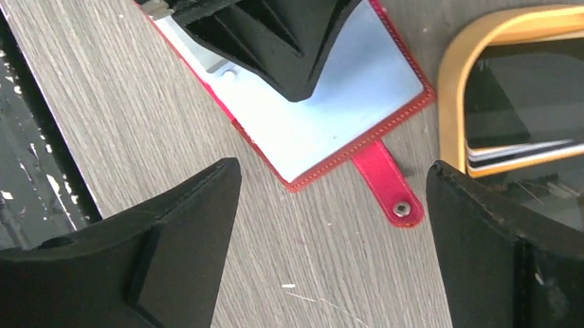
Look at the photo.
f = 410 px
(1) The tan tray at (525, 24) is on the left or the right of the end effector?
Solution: Right!
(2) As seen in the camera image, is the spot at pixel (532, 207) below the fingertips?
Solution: Yes.
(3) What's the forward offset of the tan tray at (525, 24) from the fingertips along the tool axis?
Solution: 3.2 inches in the pointing direction.
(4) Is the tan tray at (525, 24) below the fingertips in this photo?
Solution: No.
